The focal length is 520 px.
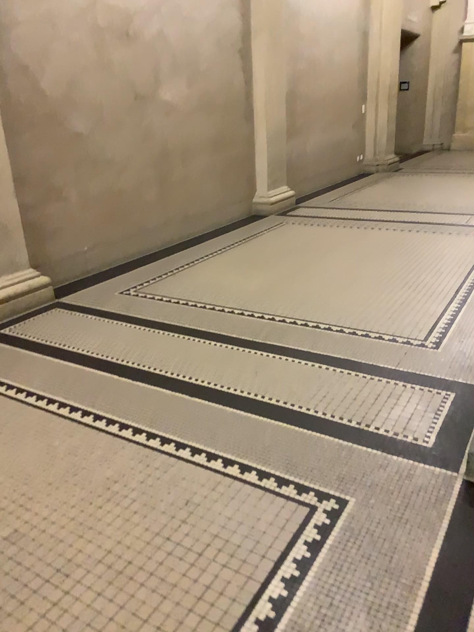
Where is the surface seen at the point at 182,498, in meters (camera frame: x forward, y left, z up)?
(1.88, 0.19, -0.68)

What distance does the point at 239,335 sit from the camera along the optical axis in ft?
10.6

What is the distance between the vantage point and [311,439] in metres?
2.18

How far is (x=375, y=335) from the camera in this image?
10.2 ft

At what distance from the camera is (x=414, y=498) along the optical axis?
6.01 ft

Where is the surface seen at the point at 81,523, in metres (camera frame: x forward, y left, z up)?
(1.79, 0.53, -0.73)

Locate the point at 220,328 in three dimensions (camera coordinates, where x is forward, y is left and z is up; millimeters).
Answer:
(3342, 103, -123)

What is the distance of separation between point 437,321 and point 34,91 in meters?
3.27

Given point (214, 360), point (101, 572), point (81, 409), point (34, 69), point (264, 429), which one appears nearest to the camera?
point (101, 572)

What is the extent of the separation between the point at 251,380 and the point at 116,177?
9.36 feet

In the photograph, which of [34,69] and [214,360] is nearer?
[214,360]

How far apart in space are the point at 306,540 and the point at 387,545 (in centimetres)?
25

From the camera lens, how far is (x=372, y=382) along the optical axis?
2.60 meters

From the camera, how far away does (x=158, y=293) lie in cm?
403

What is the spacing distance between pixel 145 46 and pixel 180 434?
3948 mm

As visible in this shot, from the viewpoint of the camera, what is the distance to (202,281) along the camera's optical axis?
13.9 feet

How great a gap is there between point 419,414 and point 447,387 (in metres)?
0.30

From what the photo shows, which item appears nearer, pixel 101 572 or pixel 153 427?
pixel 101 572

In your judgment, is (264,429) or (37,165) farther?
(37,165)

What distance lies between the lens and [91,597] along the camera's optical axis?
1.52 metres

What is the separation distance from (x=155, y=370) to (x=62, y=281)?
1.97 metres

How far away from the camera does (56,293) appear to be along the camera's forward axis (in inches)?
163

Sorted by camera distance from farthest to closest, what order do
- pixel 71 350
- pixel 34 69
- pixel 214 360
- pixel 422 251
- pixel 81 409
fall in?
1. pixel 422 251
2. pixel 34 69
3. pixel 71 350
4. pixel 214 360
5. pixel 81 409
